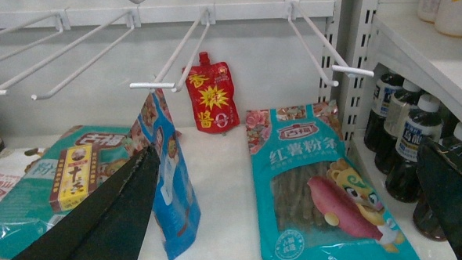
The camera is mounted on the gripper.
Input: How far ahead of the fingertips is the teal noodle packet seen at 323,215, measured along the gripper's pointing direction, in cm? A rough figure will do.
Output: 21 centimetres.
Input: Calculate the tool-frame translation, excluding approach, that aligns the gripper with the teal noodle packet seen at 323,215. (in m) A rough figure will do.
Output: 0.08 metres to the right, 0.31 metres down.
